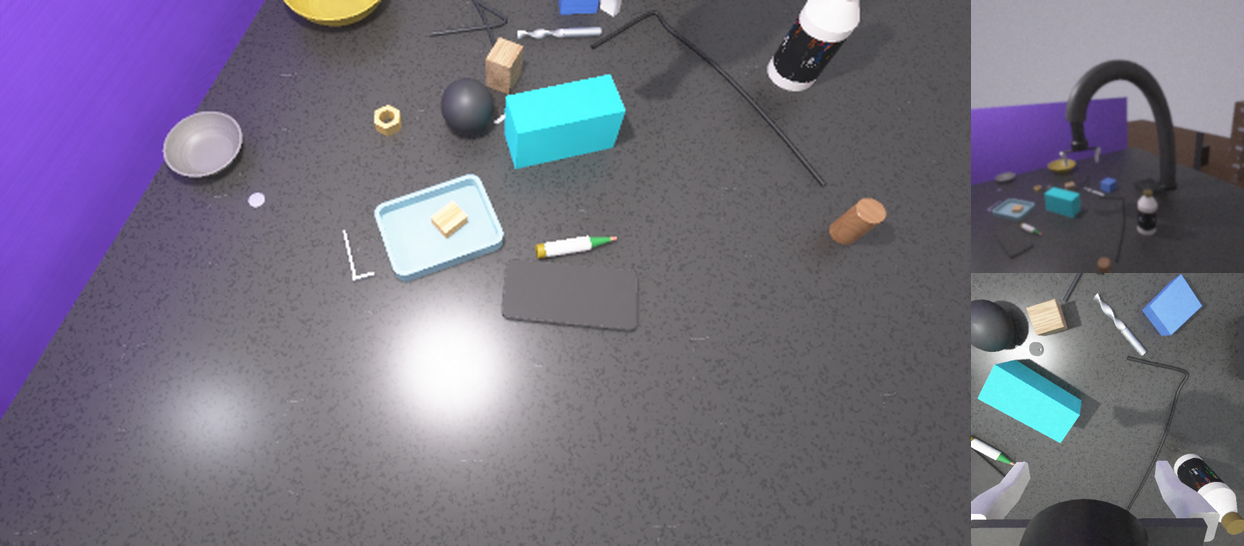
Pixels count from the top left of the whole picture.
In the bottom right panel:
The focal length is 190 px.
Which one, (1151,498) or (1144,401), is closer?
(1144,401)

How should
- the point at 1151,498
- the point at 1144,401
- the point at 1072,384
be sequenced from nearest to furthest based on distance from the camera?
1. the point at 1072,384
2. the point at 1144,401
3. the point at 1151,498

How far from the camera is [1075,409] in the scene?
0.284 m

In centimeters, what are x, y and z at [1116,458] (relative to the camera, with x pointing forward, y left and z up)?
(39.5, -1.8, -10.3)

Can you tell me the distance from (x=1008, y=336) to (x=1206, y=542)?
65.3cm

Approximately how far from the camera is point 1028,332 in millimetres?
300

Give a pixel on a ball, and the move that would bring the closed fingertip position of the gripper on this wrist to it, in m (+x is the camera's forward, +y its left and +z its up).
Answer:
(986, 325), offset (0.076, 0.140, 0.156)

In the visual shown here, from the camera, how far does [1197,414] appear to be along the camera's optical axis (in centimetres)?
37.7

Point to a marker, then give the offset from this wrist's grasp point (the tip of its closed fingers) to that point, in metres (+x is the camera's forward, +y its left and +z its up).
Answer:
(986,449), offset (0.188, 0.212, -0.024)

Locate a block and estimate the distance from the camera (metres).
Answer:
(1030, 399), 0.262 metres

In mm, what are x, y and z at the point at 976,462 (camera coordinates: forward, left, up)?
(359, 254, -102)

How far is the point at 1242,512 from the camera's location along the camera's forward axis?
48.2cm

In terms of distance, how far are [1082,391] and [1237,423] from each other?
31.9 centimetres

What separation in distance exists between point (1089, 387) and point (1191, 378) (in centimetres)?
18.7

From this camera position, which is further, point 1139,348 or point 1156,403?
point 1156,403

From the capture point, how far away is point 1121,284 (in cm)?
29.0

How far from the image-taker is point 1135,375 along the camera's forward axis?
34.0 cm

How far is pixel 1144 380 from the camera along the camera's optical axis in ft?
1.129

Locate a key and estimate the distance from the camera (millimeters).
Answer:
[1032,348], 306 millimeters

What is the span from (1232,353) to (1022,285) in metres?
0.364

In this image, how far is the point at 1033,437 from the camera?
0.362 meters
